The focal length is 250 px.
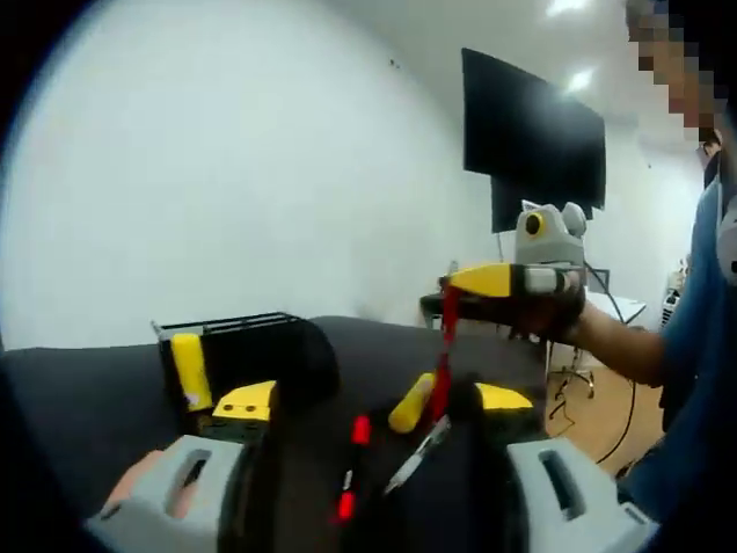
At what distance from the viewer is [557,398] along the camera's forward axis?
1243 mm

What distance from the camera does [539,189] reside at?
0.556 meters

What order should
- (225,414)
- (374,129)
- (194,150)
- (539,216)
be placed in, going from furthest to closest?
(374,129) → (194,150) → (539,216) → (225,414)

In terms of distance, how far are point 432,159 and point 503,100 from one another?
1094 millimetres

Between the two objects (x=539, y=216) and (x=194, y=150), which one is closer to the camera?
(x=539, y=216)

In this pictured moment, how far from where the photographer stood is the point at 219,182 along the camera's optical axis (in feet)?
1.781

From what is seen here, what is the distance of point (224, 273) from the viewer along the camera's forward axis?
0.581 metres

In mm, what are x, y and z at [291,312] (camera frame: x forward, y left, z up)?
(761, 248, -115)

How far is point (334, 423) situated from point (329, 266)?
675 mm

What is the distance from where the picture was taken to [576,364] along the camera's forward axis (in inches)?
56.16

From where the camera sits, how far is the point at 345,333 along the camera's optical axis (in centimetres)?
64.9

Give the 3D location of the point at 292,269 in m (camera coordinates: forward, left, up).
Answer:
(0.760, 0.242, 0.022)

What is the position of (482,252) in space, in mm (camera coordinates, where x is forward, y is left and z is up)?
(2235, -1119, 241)

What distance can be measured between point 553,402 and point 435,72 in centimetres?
266.6

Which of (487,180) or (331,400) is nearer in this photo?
(331,400)

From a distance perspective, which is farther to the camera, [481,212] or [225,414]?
[481,212]

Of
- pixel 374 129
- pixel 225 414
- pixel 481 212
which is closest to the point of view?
pixel 225 414

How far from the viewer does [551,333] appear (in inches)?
8.69

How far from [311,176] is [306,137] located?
0.154 metres

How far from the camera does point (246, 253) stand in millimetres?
632

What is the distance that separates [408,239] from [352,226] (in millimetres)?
409

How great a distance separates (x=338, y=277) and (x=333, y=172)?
40.0 cm

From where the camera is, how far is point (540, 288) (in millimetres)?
167
